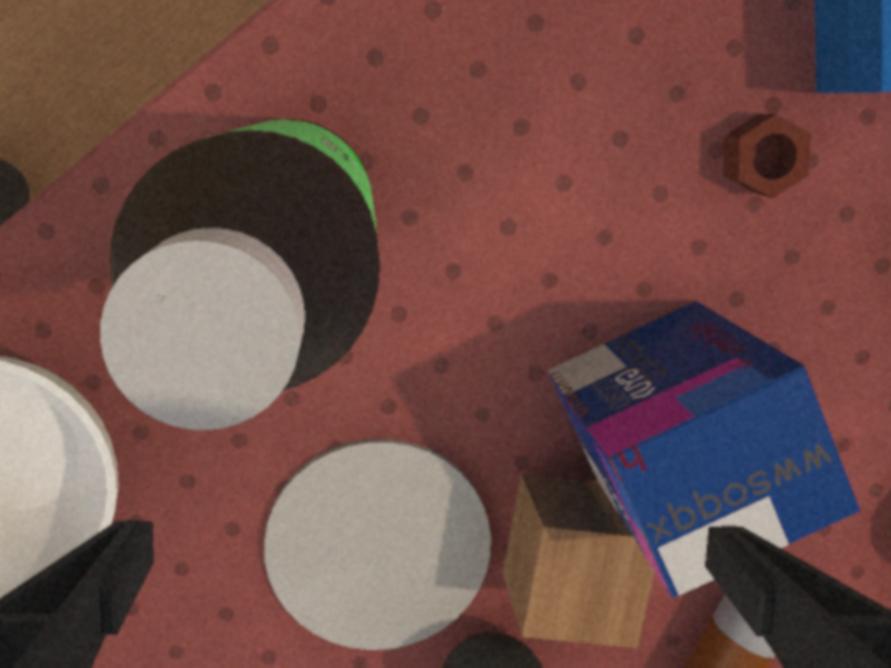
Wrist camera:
[request] Based on the hand-eye camera, up or down to aim at the bottle at (230, 291)?
[reply] up
[request] Based on the hand-eye camera, up or down to aim at the cube at (575, 564)?
[reply] down
[request] Based on the hand-eye camera, up or down to aim at the nut at (786, 164)?
[reply] up
